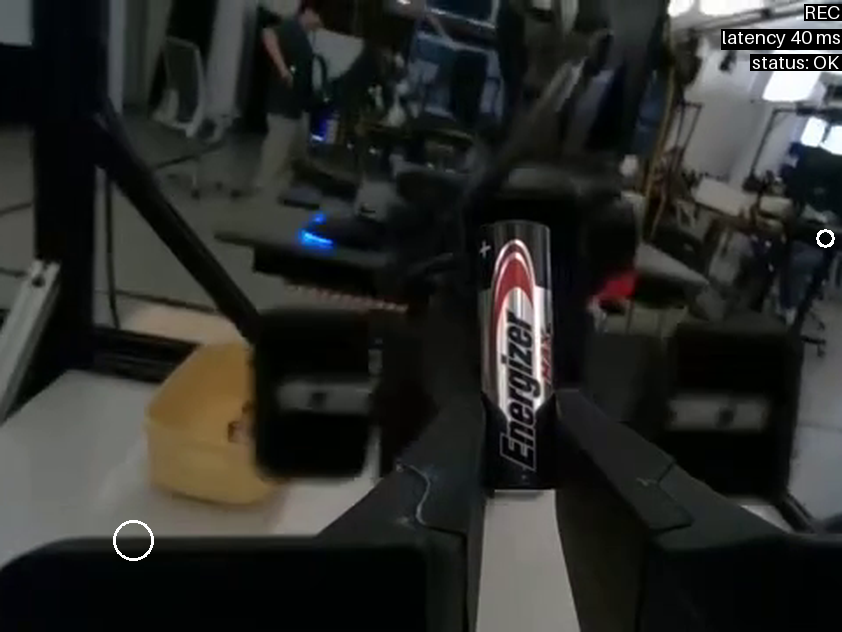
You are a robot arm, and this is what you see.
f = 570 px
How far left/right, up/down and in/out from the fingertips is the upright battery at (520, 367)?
0.1 cm to the right, 1.1 cm up, 0.2 cm back.
